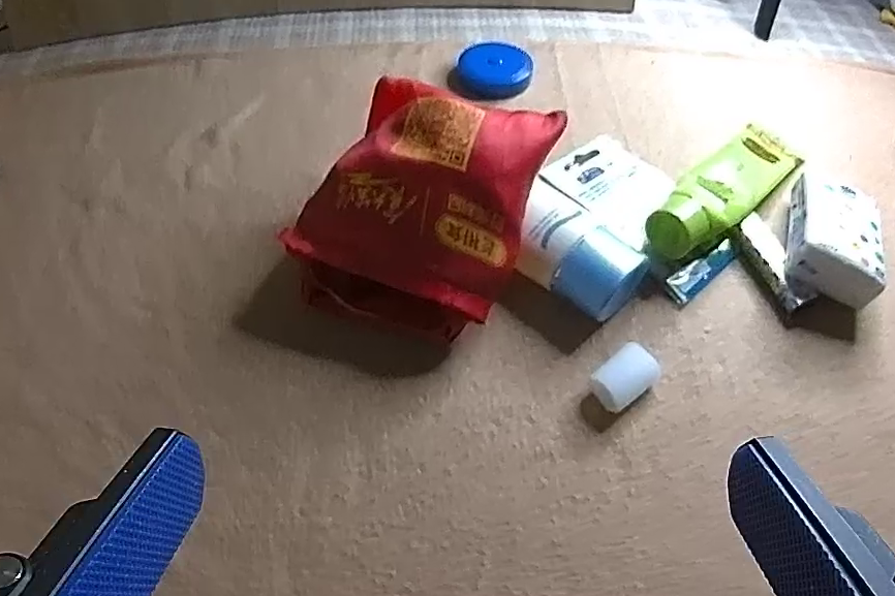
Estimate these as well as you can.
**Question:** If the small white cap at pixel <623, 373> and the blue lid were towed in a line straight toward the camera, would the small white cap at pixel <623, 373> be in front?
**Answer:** Yes

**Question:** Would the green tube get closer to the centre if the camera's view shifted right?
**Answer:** Yes

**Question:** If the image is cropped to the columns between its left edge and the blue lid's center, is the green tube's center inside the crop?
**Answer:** No

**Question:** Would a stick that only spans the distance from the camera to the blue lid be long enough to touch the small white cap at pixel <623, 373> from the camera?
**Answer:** Yes

